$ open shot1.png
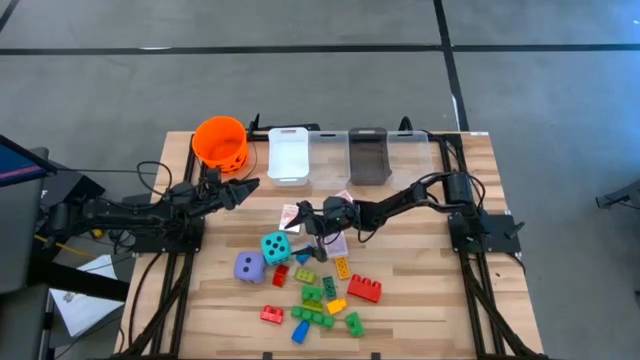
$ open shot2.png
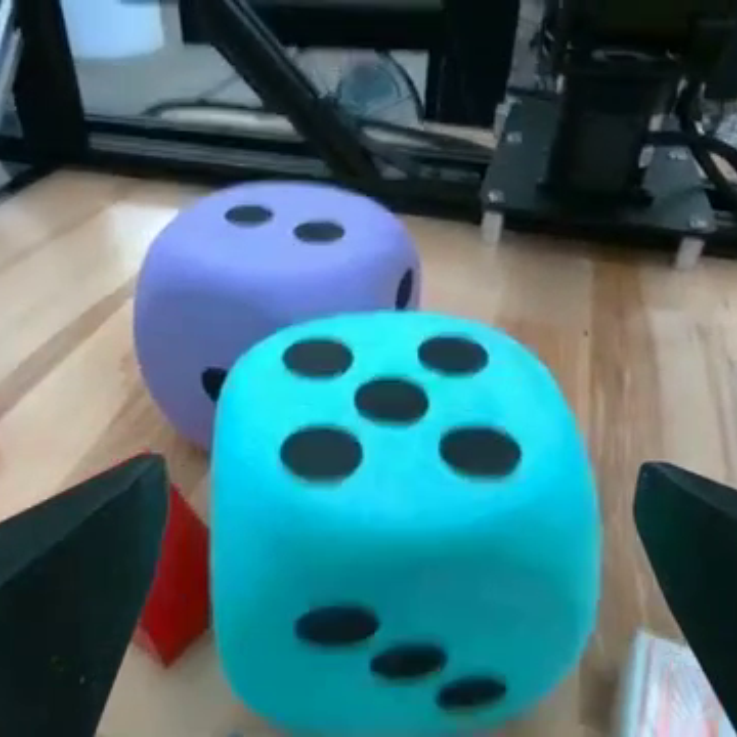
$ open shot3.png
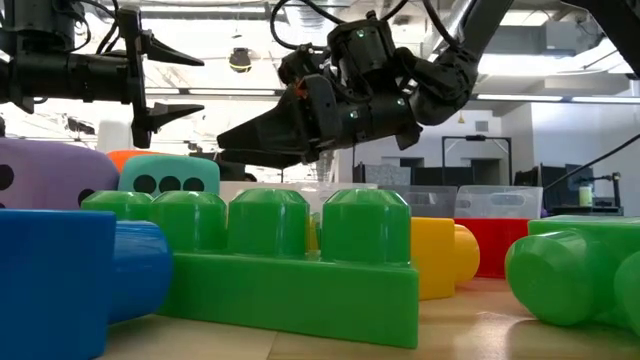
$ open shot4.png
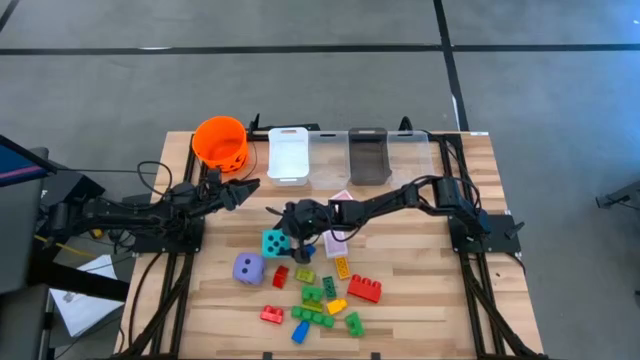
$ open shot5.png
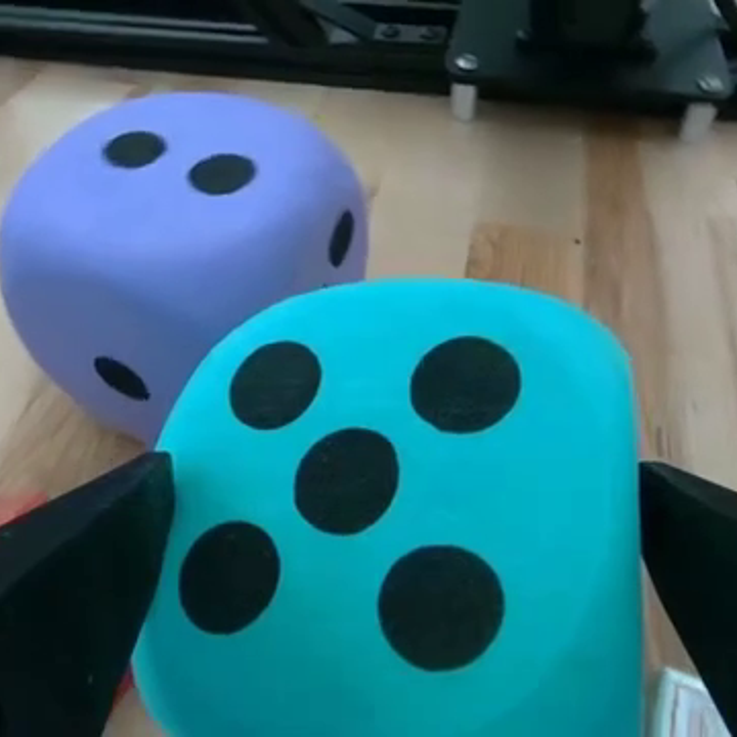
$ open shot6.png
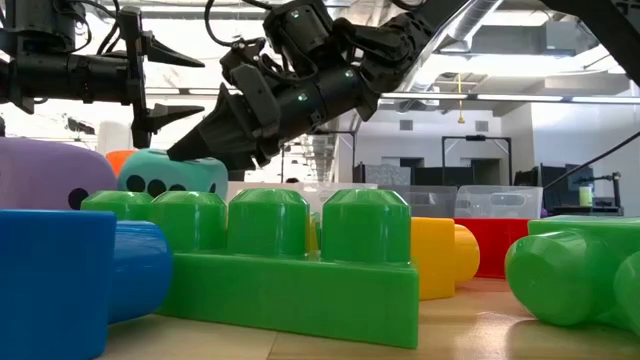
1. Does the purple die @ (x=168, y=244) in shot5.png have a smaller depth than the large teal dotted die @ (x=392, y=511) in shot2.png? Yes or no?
no
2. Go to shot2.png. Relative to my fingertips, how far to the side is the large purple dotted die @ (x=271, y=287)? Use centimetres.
left by 3.2 cm
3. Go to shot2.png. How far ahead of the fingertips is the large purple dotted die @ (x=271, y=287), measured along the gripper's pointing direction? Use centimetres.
around 10.2 cm
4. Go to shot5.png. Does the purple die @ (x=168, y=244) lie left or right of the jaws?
left
